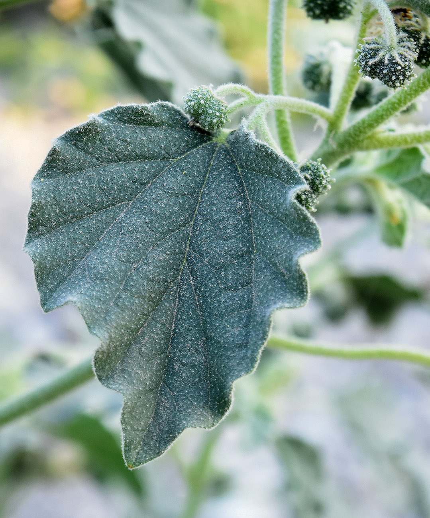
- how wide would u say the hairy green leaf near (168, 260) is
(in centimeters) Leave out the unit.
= 3.6
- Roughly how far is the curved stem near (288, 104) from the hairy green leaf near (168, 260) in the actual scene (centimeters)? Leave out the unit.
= 2.7
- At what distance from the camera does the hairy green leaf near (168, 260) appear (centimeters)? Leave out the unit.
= 11.5
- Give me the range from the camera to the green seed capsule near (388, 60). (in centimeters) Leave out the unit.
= 11.4
